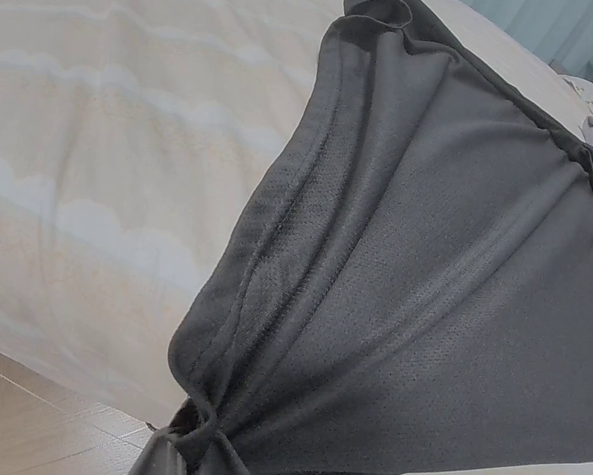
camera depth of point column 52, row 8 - 15.4 cm.
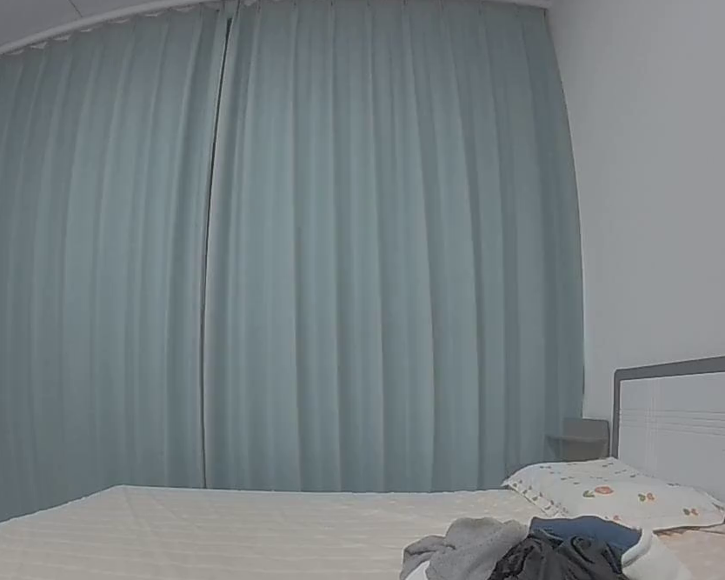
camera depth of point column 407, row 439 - 183.3 cm.
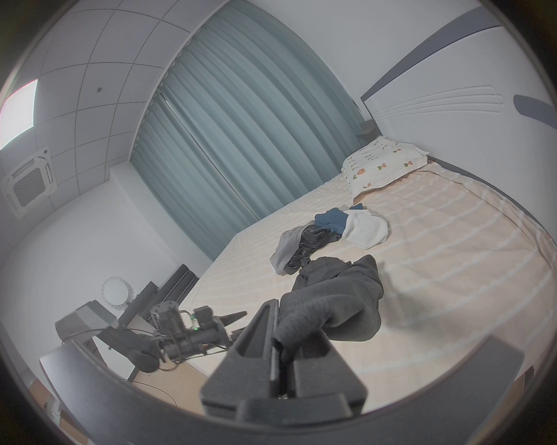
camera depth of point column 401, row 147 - 58.7 cm.
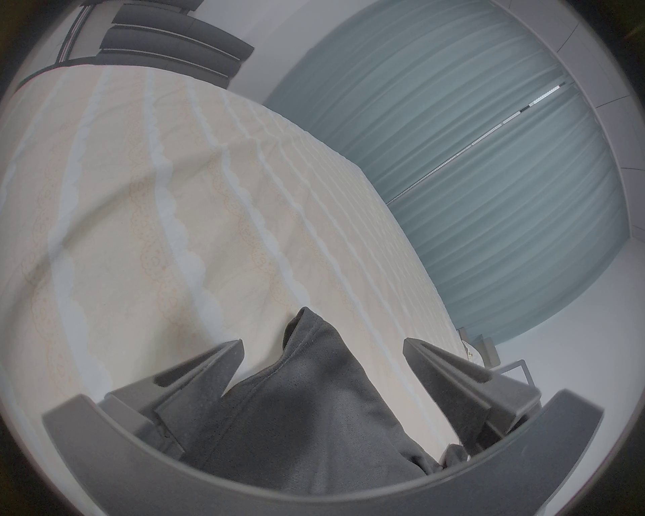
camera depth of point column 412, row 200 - 117.2 cm.
